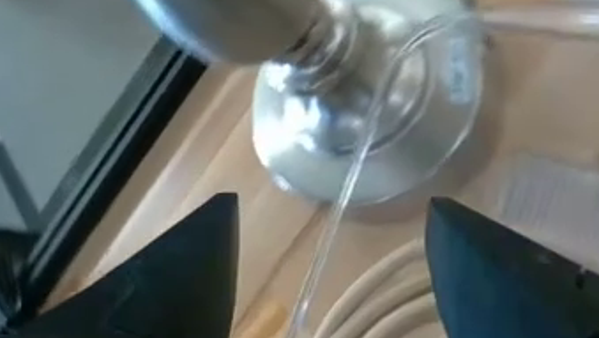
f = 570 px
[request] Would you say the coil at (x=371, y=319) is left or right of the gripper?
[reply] right
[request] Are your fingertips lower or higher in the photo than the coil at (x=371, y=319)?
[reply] higher
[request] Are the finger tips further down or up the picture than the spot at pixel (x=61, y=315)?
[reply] up
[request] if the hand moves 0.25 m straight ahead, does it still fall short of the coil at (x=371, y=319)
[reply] no
